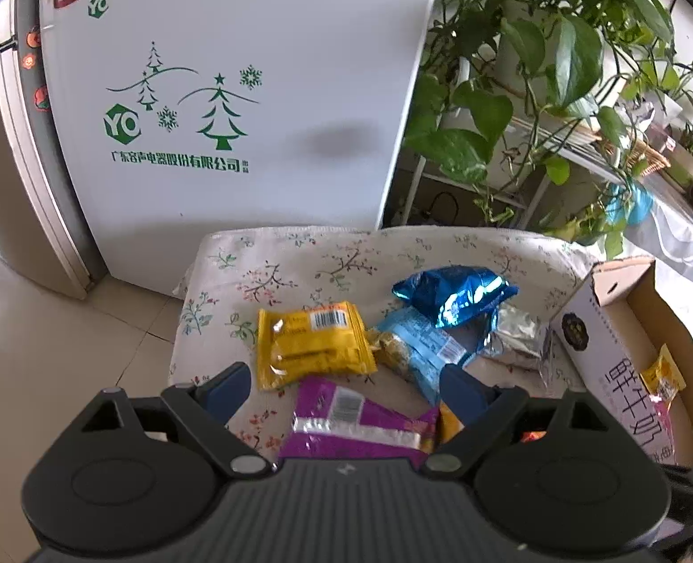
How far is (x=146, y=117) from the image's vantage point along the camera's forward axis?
0.31 metres

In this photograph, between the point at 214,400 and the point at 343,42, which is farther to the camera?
the point at 343,42

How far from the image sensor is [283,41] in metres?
0.24

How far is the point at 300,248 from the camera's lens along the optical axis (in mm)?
346

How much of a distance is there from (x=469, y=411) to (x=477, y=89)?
1.001 feet

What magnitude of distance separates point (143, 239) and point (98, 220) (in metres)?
0.11

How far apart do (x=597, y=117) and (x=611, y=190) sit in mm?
192

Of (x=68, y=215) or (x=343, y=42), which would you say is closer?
(x=343, y=42)

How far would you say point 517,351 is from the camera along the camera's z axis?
257 mm

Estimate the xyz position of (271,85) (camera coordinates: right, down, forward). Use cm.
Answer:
(-7.1, -18.7, 27.0)

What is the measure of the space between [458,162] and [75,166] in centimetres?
54.9

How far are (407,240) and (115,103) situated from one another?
407 millimetres

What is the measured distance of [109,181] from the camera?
0.39 metres

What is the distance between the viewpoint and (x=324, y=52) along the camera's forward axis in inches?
9.49

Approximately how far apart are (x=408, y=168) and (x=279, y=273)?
391mm

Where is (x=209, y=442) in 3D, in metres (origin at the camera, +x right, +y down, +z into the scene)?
(-0.031, 0.036, 0.064)

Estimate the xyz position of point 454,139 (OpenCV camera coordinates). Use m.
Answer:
(0.088, -0.116, 0.244)

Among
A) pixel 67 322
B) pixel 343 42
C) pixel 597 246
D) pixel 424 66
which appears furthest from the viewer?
pixel 67 322

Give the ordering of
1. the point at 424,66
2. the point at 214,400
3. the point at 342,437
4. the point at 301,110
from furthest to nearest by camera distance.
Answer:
the point at 424,66 > the point at 301,110 > the point at 342,437 > the point at 214,400

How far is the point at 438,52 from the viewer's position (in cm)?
32.7

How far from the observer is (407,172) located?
603 mm

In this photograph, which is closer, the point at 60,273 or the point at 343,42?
the point at 343,42

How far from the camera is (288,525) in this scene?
0.04 metres
